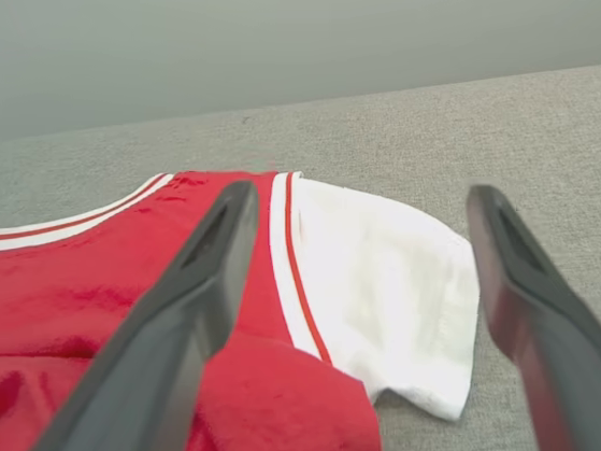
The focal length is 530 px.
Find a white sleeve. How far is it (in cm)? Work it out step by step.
Pixel: (384, 262)
Opposite edges: (299, 277), (475, 325)
Size in pixels = √((475 − 299)² + (325 − 277)²) = 182 px
Physical size ≈ 8.7 cm
Distance = focal length × physical size / size in pixels = 530 × 8.7 / 182 = 25.3 cm
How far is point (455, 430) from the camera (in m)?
0.198
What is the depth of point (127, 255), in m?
0.288
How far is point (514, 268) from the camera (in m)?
0.085
